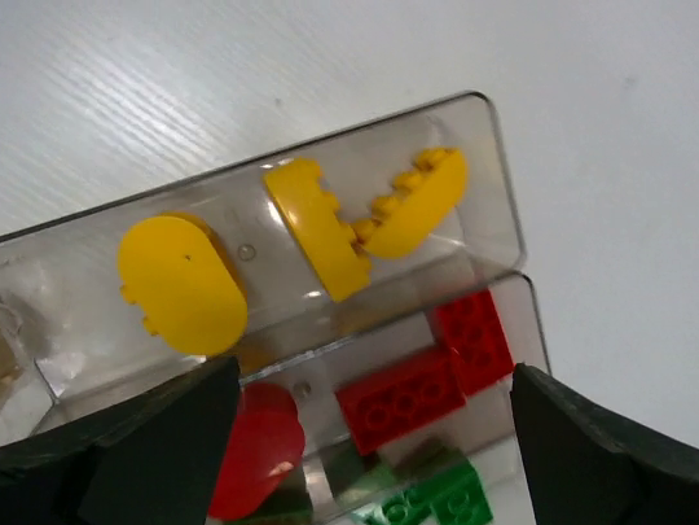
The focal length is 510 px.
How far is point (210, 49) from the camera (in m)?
0.22
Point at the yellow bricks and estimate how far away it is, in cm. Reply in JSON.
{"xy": [183, 283], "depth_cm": 21.2}
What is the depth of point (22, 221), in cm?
21.9
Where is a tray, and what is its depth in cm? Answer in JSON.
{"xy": [491, 169], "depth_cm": 27.7}
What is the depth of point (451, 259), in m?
0.28
